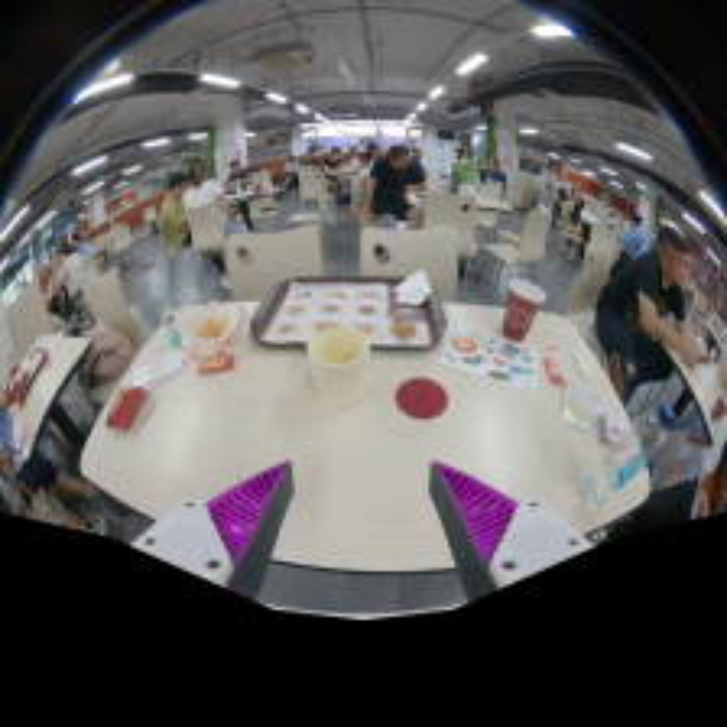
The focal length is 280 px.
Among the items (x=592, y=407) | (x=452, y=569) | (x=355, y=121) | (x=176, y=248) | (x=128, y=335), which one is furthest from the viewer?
(x=355, y=121)

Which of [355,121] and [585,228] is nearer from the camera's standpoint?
[585,228]

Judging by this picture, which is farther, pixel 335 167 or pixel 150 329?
pixel 335 167

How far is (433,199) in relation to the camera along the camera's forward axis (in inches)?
63.24

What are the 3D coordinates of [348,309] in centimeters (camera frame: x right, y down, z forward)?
(-3.9, -12.4, 66.9)

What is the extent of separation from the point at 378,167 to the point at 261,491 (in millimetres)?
2843

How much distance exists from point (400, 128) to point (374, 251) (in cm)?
676.5

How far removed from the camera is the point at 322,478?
373 mm

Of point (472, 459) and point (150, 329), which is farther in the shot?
point (150, 329)

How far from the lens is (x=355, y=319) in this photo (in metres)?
0.641

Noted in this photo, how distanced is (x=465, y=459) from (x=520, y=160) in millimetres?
7512

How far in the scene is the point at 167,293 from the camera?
8.253ft

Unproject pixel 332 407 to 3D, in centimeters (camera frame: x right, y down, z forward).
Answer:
(-5.4, 7.6, 46.8)

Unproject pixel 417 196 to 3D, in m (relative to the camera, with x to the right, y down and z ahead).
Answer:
(0.489, -1.565, 2.322)

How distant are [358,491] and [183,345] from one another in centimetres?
52.9

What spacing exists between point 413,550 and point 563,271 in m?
4.196

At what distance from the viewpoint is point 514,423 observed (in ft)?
1.424

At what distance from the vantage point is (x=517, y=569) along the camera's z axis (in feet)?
0.176

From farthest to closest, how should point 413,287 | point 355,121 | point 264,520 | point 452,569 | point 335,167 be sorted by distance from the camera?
point 355,121
point 335,167
point 413,287
point 452,569
point 264,520

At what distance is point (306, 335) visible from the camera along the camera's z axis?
0.598 metres

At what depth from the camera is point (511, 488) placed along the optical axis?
34.8 centimetres

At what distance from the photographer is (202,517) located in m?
0.077

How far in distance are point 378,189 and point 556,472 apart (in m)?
2.747
